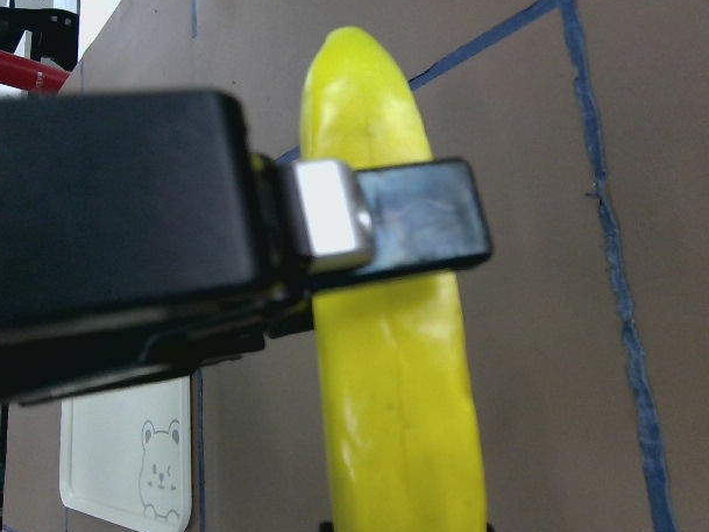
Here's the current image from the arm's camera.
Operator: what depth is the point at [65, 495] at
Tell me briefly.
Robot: Close to 29.5 inches.
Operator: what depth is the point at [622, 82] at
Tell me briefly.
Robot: Close to 10.0 inches.
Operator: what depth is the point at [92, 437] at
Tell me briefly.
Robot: Close to 27.9 inches.
